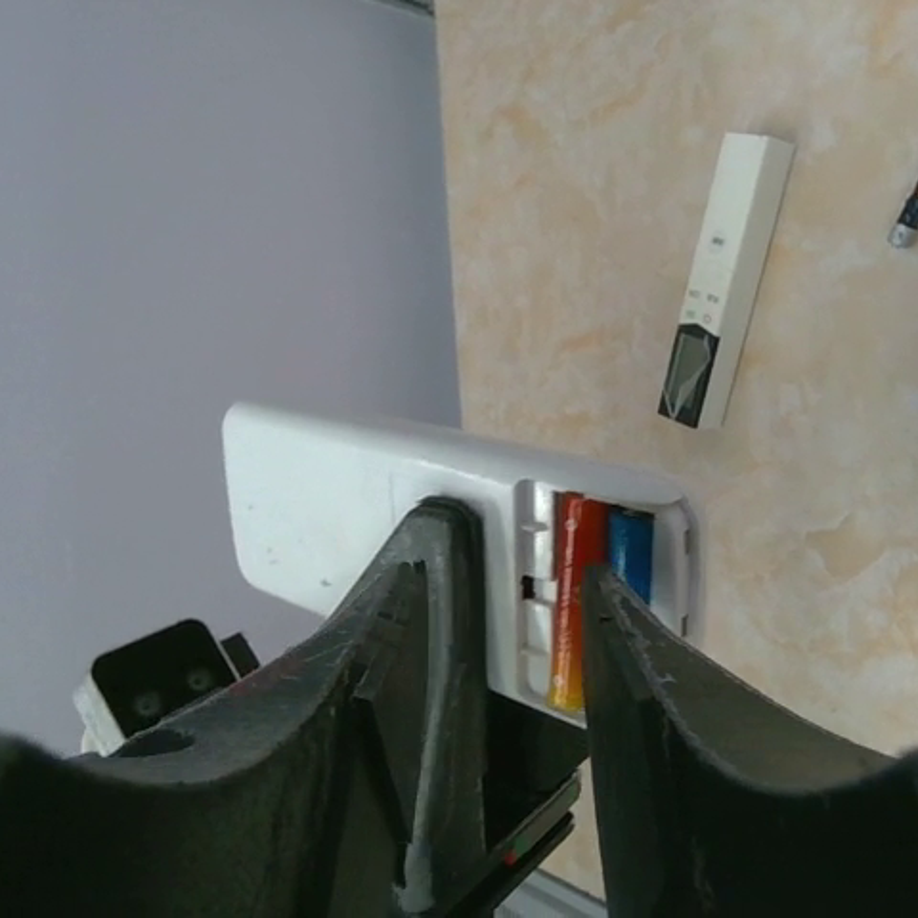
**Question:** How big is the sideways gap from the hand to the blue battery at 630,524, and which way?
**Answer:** Approximately 2.4 centimetres to the right.

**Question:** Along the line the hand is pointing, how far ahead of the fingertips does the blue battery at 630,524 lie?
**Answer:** Still 0.7 centimetres.

